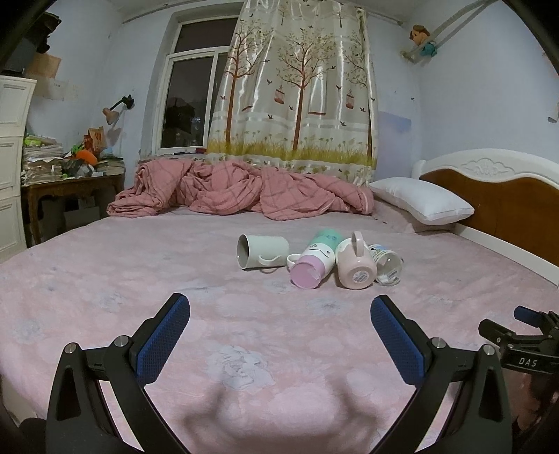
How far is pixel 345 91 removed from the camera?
3.947 feet

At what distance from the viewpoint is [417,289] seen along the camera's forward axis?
414 millimetres

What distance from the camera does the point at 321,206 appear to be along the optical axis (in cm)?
122.8

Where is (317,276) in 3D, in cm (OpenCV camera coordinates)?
(7.7, 8.5, 41.7)

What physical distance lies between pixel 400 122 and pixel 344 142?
63.0cm

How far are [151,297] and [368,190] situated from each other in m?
1.386

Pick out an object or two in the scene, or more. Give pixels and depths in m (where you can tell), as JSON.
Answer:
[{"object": "clear glass cup", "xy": [386, 265]}, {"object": "white mug", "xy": [263, 251], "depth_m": 0.486}, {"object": "pink mug", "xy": [355, 267], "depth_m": 0.411}, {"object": "pink floral bedspread", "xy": [105, 272], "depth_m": 0.372}, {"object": "cluttered wooden desk", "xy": [70, 182]}, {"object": "pink-and-mint tumbler", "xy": [314, 264], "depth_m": 0.425}]

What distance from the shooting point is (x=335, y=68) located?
1.168 m

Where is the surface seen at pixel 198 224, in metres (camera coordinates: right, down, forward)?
(-0.337, -0.039, 0.869)

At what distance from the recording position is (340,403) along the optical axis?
0.161m

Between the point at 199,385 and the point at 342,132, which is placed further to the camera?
the point at 342,132

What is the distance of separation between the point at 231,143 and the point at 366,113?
997mm

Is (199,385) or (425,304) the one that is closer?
(199,385)

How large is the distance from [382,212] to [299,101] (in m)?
0.982

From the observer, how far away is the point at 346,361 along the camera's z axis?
225 mm

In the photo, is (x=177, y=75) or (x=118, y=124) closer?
(x=118, y=124)

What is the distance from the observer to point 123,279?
36.7 cm

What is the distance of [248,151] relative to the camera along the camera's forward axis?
1373mm
